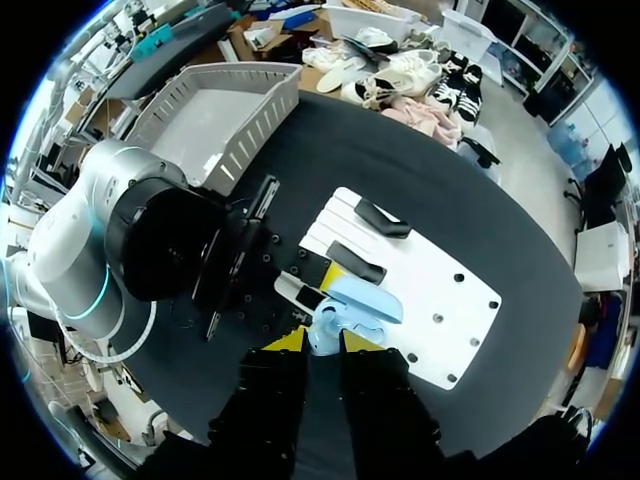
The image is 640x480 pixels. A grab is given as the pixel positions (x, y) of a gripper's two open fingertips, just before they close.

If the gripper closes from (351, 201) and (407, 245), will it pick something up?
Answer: Yes

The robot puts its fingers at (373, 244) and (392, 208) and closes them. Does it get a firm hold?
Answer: Yes

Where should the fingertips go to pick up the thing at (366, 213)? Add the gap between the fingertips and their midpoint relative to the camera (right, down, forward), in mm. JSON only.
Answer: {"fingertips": [[370, 237], [387, 209]], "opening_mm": 42, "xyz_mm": [67, -34, 251]}

